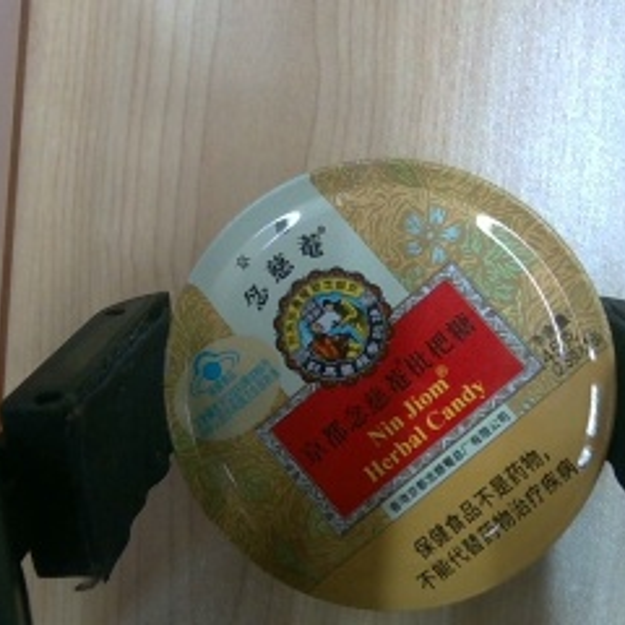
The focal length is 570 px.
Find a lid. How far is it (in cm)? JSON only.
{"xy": [389, 389], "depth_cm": 8.1}
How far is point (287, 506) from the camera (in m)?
0.084
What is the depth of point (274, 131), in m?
0.115
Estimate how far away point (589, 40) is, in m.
0.107
